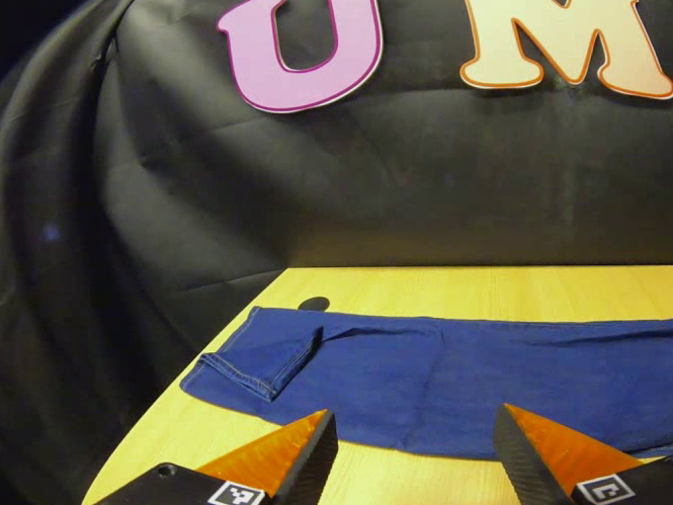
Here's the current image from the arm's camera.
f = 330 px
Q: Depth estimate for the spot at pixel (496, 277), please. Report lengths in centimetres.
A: 47.7
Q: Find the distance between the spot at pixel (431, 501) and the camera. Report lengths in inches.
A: 7.0
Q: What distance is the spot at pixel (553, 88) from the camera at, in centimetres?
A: 31.8
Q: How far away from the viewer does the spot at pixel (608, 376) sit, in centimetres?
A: 22.3
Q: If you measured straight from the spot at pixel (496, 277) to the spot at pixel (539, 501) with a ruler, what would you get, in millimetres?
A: 469
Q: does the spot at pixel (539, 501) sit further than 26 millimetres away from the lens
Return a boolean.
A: true
